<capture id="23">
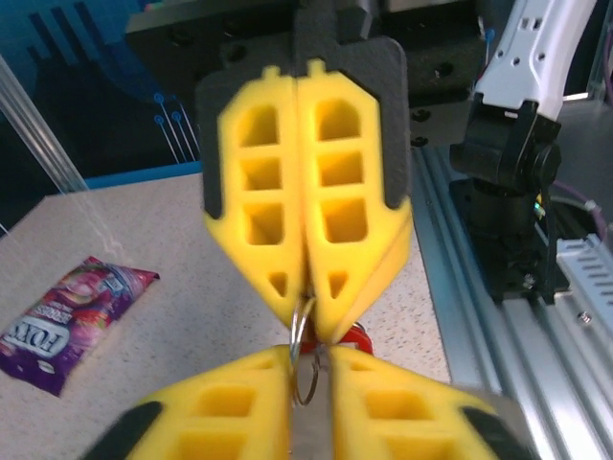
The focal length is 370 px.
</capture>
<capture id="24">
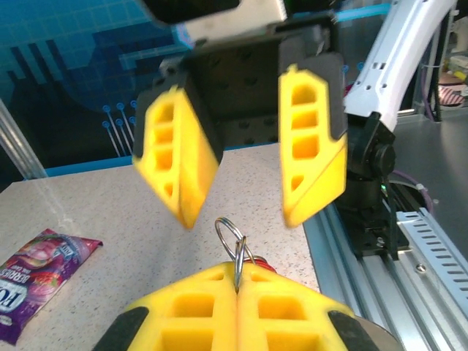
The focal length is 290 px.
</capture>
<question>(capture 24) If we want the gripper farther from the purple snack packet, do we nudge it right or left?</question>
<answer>right</answer>
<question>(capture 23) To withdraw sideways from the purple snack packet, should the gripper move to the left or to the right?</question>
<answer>right</answer>
